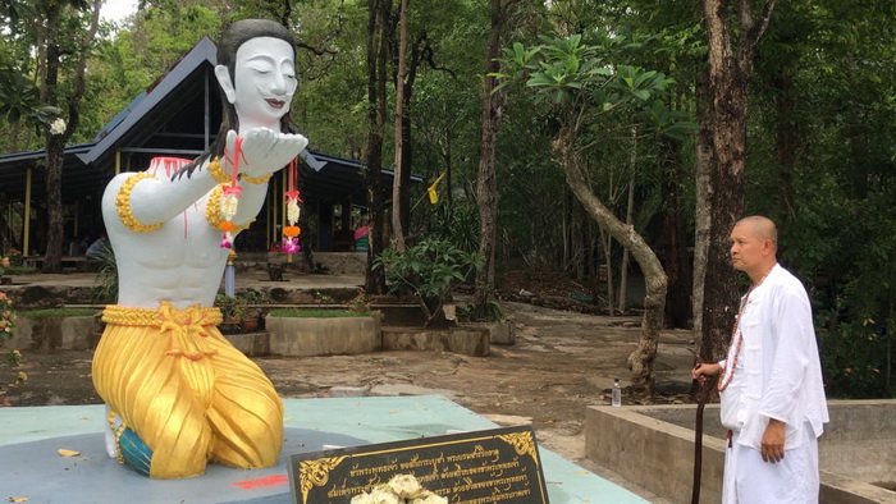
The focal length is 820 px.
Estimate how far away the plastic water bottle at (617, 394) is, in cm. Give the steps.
Endpoints: (616, 378), (616, 407)
True size: about 24.9 cm
Size in pixels = 407 - 378 = 29 px
Depth = focal length * true size / size in pixels = 820 * 24.9 / 29 = 704.1 cm
